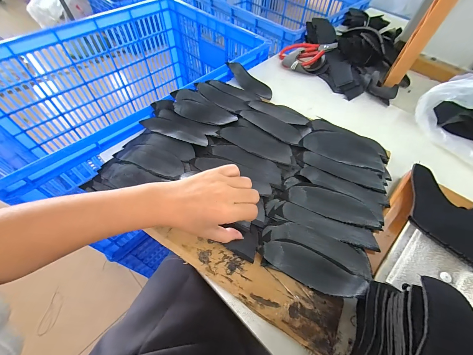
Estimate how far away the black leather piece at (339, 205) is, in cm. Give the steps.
Endpoints: (286, 192), (379, 221)
Physical size ≈ 14.6 cm
Size in the image = √((379 - 286)² + (221 - 192)²) = 97 px
Focal length ≈ 210 px
Depth = focal length · physical size / size in the image = 210 · 14.6 / 97 = 31.6 cm
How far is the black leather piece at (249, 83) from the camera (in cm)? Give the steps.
Endpoints: (226, 63), (271, 99)
Physical size ≈ 13.6 cm
Size in the image = √((271 - 226)² + (99 - 63)²) = 58 px
Depth = focal length · physical size / size in the image = 210 · 13.6 / 58 = 49.2 cm
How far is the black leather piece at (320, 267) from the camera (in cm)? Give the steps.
Endpoints: (263, 244), (360, 295)
Physical size ≈ 13.8 cm
Size in the image = √((360 - 263)² + (295 - 244)²) = 110 px
Depth = focal length · physical size / size in the image = 210 · 13.8 / 110 = 26.3 cm
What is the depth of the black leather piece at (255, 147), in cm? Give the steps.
Endpoints: (221, 129), (291, 160)
Physical size ≈ 13.8 cm
Size in the image = √((291 - 221)² + (160 - 129)²) = 77 px
Depth = focal length · physical size / size in the image = 210 · 13.8 / 77 = 37.6 cm
